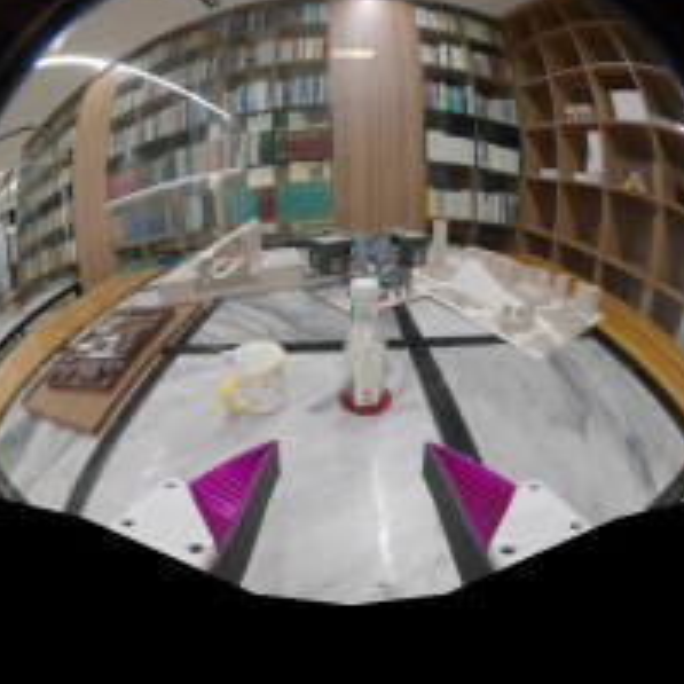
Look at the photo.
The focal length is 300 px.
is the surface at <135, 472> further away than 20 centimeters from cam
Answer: Yes
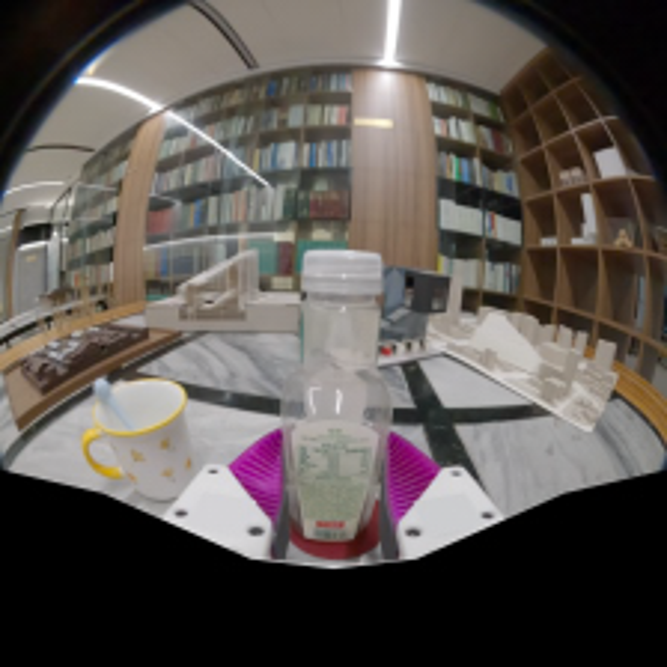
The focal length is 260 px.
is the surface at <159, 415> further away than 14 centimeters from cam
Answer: Yes
